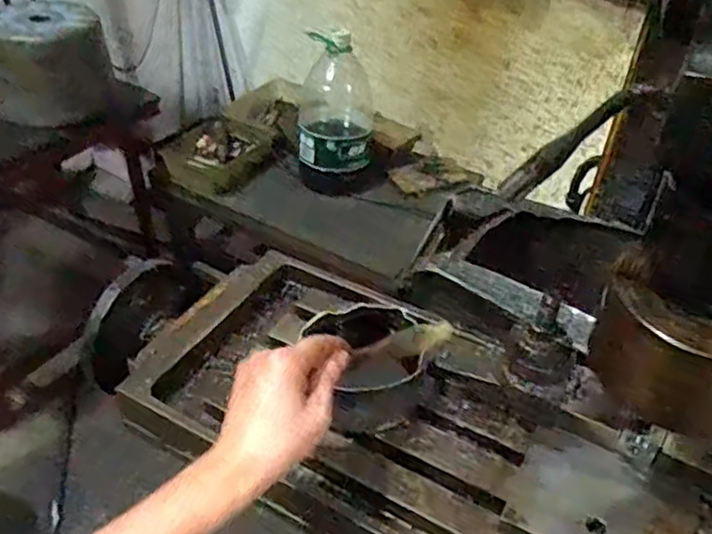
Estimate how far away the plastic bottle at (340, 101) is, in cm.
151.8
